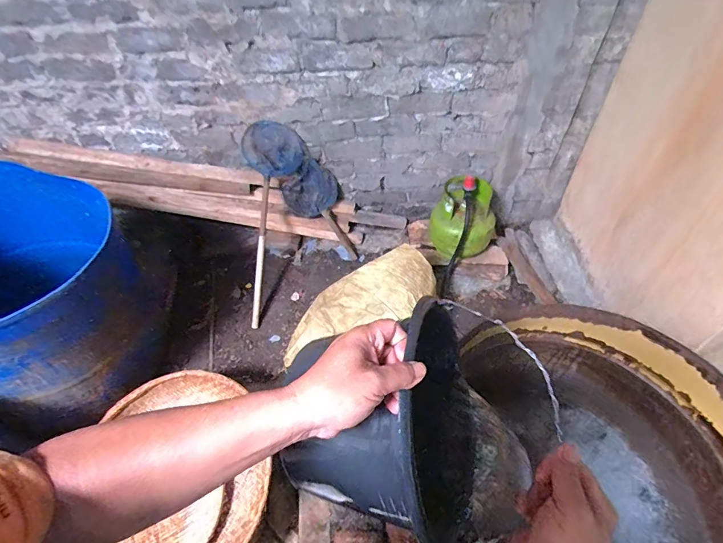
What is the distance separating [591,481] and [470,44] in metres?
1.344

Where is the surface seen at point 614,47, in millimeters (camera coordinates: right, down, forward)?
(838, -740, 1267)

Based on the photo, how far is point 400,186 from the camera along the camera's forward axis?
173.5 centimetres

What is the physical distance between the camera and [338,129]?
4.966 ft

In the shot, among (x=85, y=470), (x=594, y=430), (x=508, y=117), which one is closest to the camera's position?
(x=85, y=470)

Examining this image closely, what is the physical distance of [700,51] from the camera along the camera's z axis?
1002 millimetres

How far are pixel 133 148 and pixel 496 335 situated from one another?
1.539m

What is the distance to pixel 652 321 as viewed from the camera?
47.64 inches

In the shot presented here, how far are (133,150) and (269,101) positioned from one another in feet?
2.005

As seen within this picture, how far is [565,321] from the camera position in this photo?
0.861m

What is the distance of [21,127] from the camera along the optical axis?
1.446 metres

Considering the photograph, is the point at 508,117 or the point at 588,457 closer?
the point at 588,457

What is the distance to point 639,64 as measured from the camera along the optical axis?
1244 millimetres

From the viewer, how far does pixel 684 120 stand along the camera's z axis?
1.053 meters

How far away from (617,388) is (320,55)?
1355 mm

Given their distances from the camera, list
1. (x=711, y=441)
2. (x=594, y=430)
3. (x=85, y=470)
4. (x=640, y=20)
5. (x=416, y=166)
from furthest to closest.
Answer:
1. (x=416, y=166)
2. (x=640, y=20)
3. (x=594, y=430)
4. (x=711, y=441)
5. (x=85, y=470)

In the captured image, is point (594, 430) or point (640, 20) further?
point (640, 20)

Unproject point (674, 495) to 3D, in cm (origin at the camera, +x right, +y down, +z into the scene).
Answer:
(68.3, 49.0, 83.7)

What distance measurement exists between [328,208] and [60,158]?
1055 mm

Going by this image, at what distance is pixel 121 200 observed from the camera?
5.142ft

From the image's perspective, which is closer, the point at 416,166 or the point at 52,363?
the point at 52,363

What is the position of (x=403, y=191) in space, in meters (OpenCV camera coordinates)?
(0.192, -0.367, 1.757)

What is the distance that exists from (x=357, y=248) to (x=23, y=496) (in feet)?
5.672
